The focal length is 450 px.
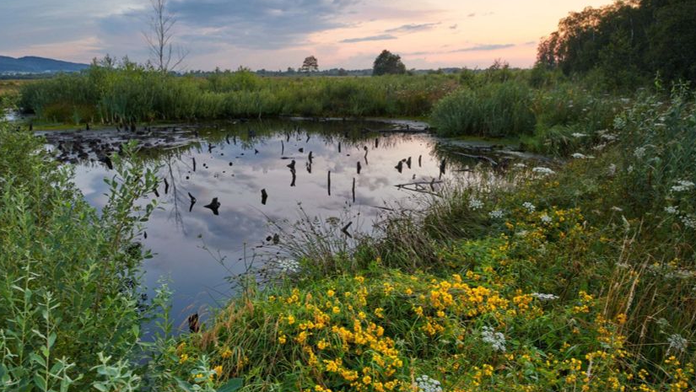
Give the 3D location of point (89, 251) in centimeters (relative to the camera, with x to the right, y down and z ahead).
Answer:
(-136, 29, 227)

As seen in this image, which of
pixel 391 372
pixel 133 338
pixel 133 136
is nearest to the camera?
pixel 133 338

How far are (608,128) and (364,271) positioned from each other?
8.11 meters

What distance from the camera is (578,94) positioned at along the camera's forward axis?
13.9 meters

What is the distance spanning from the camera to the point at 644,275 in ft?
13.3

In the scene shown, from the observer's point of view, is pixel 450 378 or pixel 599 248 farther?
pixel 599 248

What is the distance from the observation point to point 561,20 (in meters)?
63.4

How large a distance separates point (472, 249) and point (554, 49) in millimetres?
80520

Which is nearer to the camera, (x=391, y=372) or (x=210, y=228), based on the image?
(x=391, y=372)

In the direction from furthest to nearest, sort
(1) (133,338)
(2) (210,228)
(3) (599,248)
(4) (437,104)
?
(4) (437,104) > (2) (210,228) > (3) (599,248) > (1) (133,338)

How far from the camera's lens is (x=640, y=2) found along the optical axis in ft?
128

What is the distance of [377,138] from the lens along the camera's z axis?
48.9 feet

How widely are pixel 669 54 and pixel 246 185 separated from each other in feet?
89.1

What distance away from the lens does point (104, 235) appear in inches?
94.5

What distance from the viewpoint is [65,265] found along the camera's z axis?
2.19 metres

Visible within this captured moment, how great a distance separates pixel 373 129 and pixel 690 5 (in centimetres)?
1982

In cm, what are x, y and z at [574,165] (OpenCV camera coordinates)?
(399, -54, 815)

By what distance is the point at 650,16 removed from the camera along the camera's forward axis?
3887cm

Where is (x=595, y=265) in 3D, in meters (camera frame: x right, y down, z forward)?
(2.28, 0.64, 4.31)

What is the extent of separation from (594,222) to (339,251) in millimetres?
3069

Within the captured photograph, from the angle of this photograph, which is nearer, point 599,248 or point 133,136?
point 599,248

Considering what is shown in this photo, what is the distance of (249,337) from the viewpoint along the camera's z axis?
3506mm

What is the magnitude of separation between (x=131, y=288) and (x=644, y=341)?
374cm
